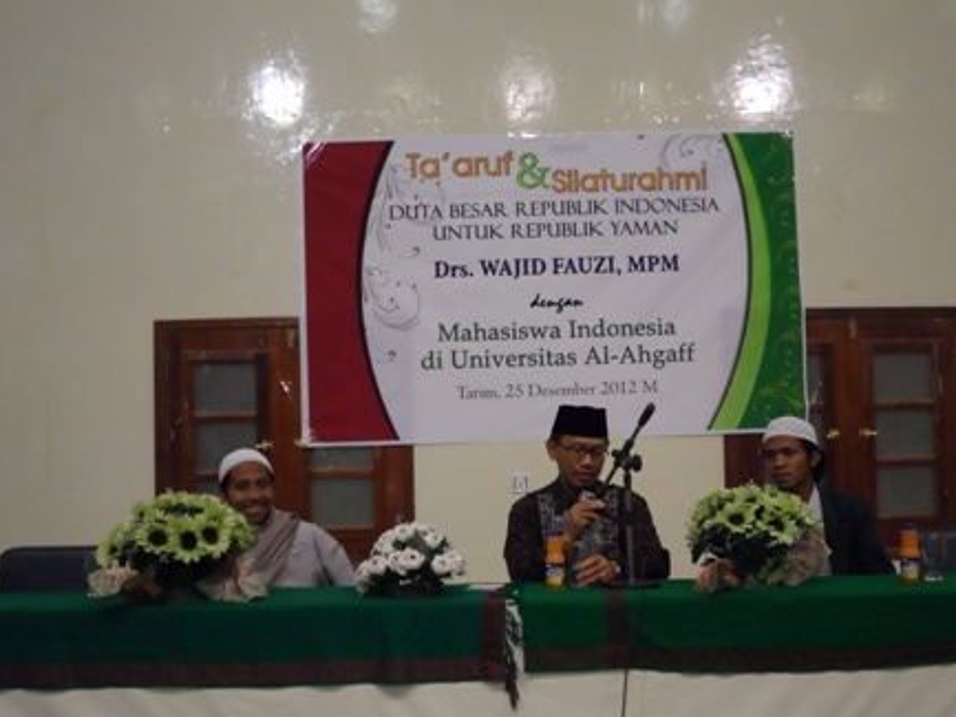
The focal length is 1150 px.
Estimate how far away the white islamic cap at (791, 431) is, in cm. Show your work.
Edges: (763, 432), (818, 437)
Physical size ≈ 17.7 cm
Size in pixels = √((818 − 763)² + (437 − 432)²) = 55 px
Depth = focal length × physical size ÷ size in pixels = 1150 × 17.7 ÷ 55 = 370.1 cm
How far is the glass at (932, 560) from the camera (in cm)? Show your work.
Edges: (933, 531), (933, 582)
Physical size ≈ 14.6 cm
Size in pixels = 582 − 531 = 51 px
Depth = focal length × physical size ÷ size in pixels = 1150 × 14.6 ÷ 51 = 329.2 cm
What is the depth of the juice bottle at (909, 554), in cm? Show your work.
Edges: (910, 525), (910, 583)
Physical size ≈ 16.7 cm
Size in pixels = 583 − 525 = 58 px
Depth = focal length × physical size ÷ size in pixels = 1150 × 16.7 ÷ 58 = 331.1 cm
